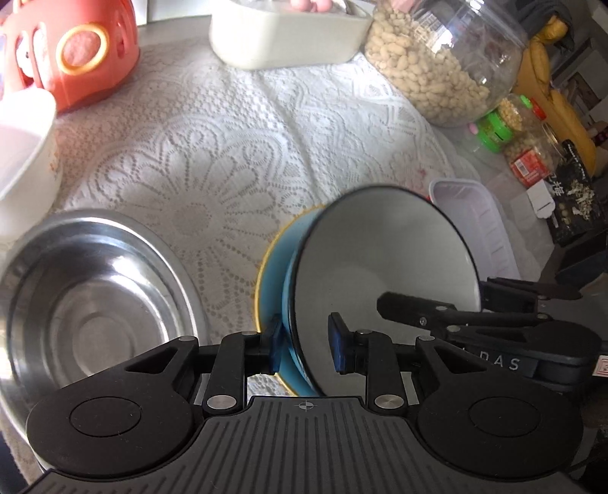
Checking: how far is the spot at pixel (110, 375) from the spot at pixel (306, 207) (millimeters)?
232 millimeters.
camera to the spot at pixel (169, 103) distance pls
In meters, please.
0.268 meters.
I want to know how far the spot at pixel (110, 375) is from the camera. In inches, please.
2.4 inches.
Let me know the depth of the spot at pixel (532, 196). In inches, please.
19.0 inches.
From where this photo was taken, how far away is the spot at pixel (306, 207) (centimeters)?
27.2 centimeters.
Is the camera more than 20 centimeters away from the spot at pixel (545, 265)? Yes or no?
Yes.
